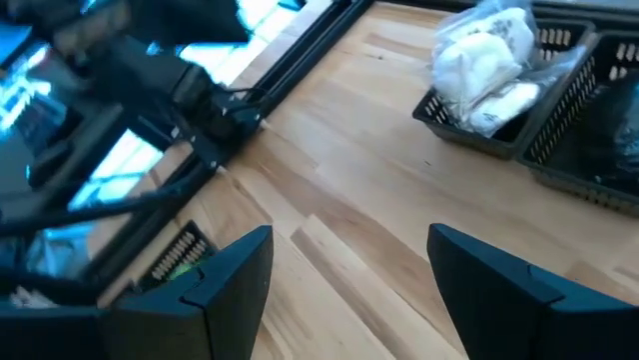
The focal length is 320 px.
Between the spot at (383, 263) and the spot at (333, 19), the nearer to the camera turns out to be the spot at (383, 263).
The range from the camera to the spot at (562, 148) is 31.2 cm.
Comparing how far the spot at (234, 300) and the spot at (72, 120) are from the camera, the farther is the spot at (72, 120).
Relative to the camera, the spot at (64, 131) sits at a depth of 79.6 cm.
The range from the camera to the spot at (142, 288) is 42.9 cm.
